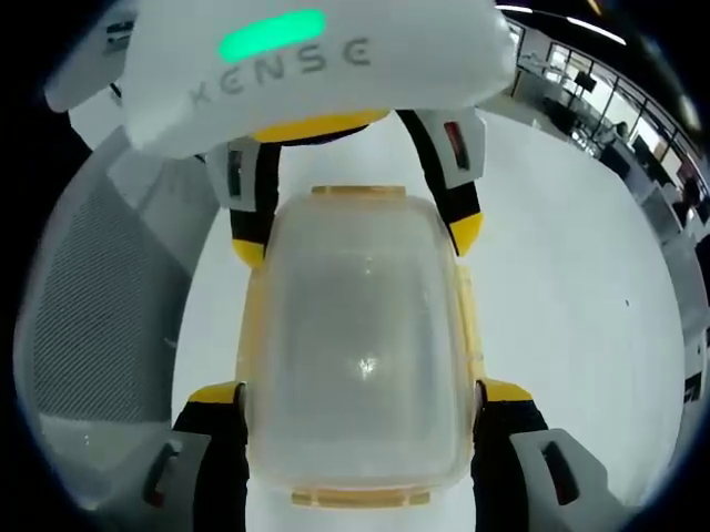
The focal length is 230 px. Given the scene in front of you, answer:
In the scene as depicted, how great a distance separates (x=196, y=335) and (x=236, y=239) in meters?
0.12

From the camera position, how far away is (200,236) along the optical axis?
0.811ft

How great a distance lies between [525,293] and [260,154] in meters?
0.25

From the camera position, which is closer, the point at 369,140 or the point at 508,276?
the point at 508,276

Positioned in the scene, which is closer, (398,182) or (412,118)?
(412,118)

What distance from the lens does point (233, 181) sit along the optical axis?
0.09 m

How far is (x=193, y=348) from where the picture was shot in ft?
0.56

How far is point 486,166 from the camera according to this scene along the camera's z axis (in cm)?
29.0

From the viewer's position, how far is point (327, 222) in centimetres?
17.3

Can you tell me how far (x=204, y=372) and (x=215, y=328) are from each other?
4.3 centimetres

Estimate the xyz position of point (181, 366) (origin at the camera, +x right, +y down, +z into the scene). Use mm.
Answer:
(-166, 87, 160)

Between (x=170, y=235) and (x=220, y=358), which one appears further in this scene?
(x=170, y=235)

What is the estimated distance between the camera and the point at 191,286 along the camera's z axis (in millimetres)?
198

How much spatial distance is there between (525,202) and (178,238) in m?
0.46

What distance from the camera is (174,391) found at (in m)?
0.15

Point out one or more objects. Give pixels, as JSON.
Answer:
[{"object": "container", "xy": [356, 344]}, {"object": "chair", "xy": [100, 298]}]

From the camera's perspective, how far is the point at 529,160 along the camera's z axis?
0.32m

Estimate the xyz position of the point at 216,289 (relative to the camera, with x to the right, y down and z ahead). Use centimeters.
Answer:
(-13.7, 1.6, 19.7)
